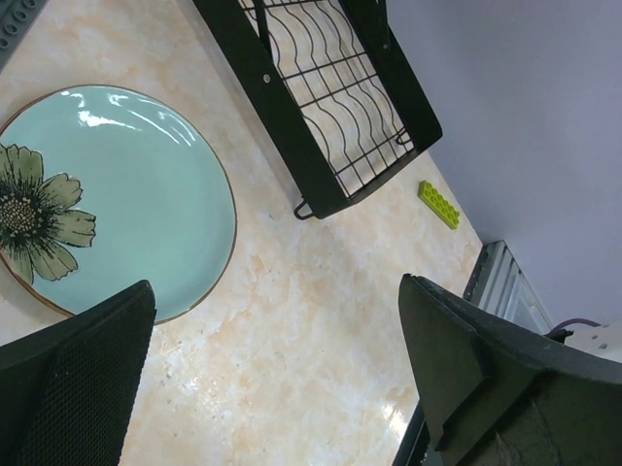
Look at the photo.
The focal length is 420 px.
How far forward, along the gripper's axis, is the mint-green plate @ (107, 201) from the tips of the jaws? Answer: 15.6 cm
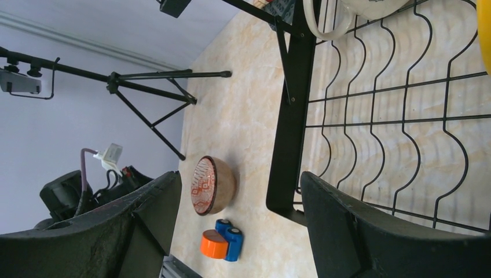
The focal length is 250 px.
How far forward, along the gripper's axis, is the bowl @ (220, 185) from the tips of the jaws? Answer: 17.4 cm
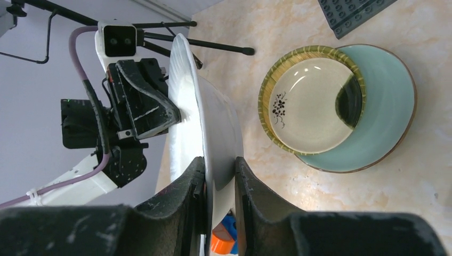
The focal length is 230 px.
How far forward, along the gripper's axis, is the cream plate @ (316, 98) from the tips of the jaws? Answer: 20.0 cm
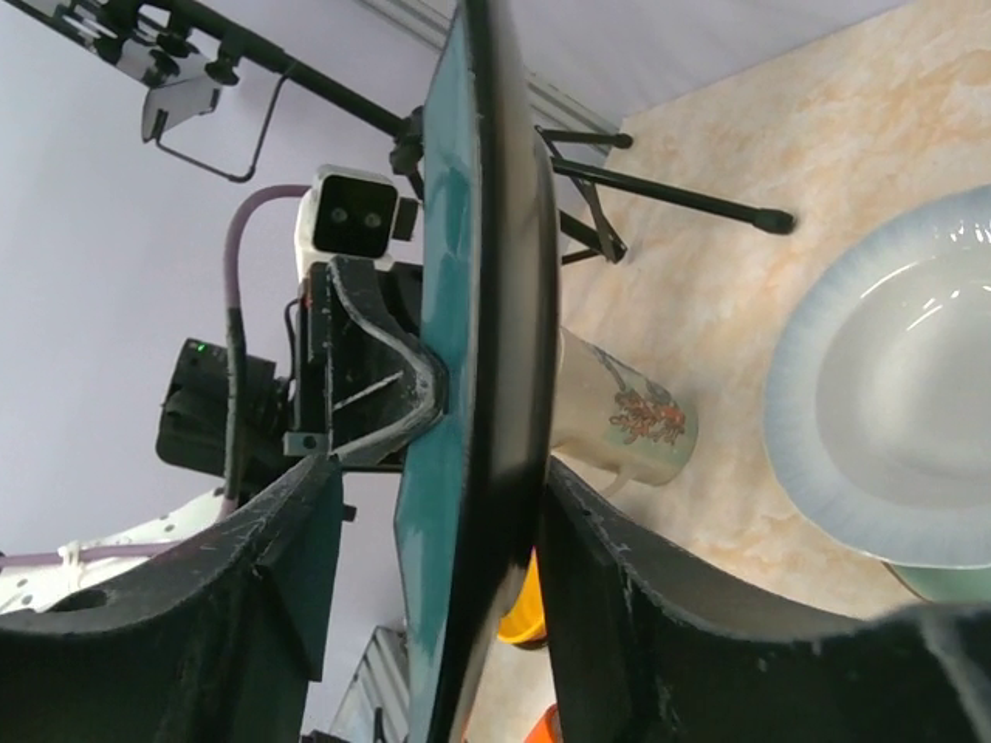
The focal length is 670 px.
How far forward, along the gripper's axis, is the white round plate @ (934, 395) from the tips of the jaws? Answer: 12.5 cm
